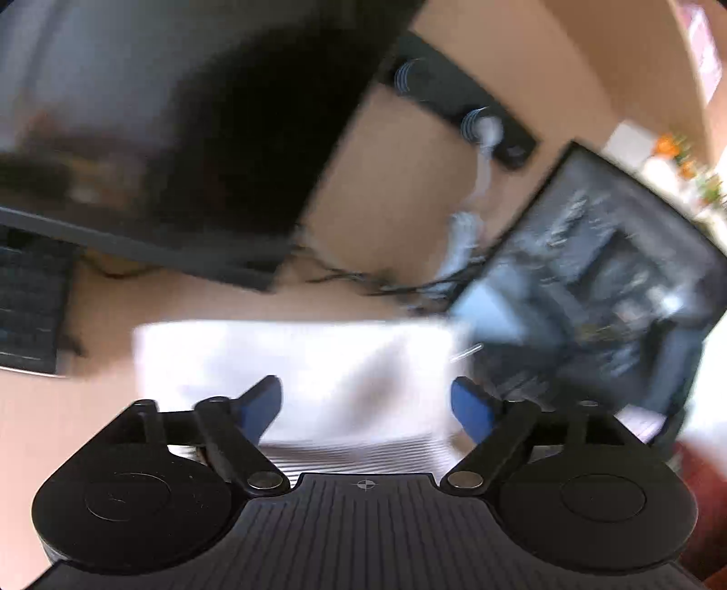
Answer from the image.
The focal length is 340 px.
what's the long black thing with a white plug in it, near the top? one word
Powerstrip
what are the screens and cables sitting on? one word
Desk
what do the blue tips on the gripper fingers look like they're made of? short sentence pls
They look like soft rubber or silicone.
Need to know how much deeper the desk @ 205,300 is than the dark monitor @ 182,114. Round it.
7 inches
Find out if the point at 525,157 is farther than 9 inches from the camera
Yes
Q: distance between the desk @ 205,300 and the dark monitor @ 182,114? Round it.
9 inches
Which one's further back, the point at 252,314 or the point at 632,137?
The point at 632,137
